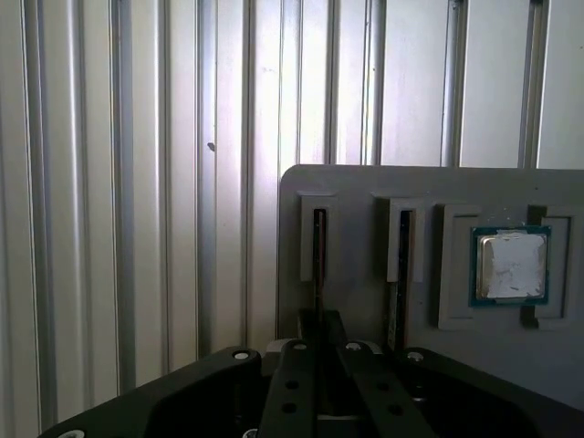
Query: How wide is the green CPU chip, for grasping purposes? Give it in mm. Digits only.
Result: 35
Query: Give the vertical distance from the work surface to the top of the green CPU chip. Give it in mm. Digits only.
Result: 20
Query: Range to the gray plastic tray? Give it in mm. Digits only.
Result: 176
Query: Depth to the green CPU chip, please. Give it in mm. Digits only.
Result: 159
